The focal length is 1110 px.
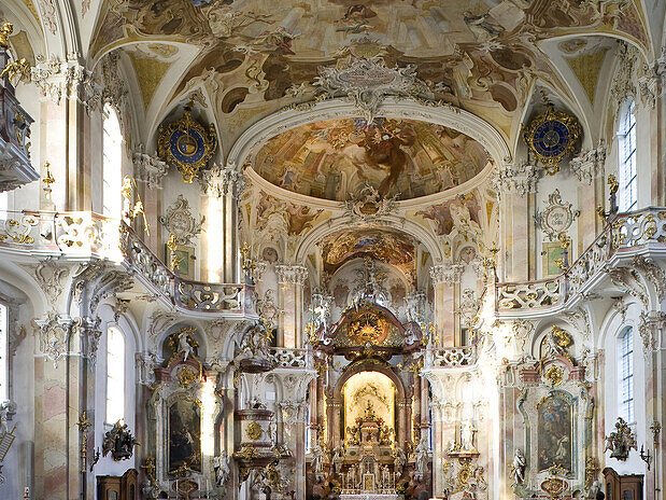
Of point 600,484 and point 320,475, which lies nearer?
point 600,484

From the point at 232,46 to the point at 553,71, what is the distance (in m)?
9.00

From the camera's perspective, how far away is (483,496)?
3959cm

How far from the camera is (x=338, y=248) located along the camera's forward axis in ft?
161

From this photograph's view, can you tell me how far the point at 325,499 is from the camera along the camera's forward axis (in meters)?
47.0

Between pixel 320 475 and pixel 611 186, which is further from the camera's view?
pixel 320 475

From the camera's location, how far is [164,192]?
3454 cm

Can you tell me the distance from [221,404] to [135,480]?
203 inches

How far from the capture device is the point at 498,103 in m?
34.2

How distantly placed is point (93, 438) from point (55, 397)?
1.61 metres

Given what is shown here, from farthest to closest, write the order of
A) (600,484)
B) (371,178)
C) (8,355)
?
1. (371,178)
2. (600,484)
3. (8,355)

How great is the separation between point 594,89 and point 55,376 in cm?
1635

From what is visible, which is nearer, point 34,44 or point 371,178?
point 34,44

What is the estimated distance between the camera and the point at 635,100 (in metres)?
27.1

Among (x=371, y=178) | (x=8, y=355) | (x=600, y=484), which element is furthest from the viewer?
(x=371, y=178)

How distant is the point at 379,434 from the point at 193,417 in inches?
698

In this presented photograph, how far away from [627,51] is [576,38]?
1415 mm

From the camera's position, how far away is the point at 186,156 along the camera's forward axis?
34520 millimetres

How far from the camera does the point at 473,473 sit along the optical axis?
40.0 meters

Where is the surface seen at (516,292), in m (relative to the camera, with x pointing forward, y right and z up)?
(33.62, 5.59, -1.29)

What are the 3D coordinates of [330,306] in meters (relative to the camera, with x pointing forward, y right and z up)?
(50.59, -0.09, -2.57)

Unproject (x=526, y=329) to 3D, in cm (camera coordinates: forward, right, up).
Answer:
(3400, 595, -242)

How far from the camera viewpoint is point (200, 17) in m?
28.8
